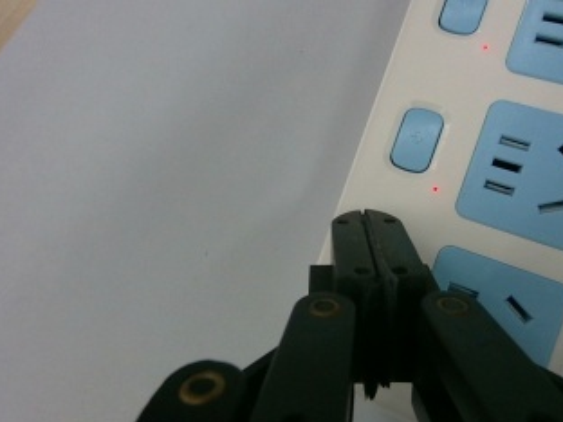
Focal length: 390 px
* **width of the blue switch button:** 1.2 cm
* **longest side of the blue switch button:** 1.9 cm
* **the blue switch button z-depth:** 11.1 cm
* **estimated depth of the strip:** 10.6 cm
* **distance between the blue switch button at column 417, row 137 and the strip at column 491, row 170:** 2.2 cm
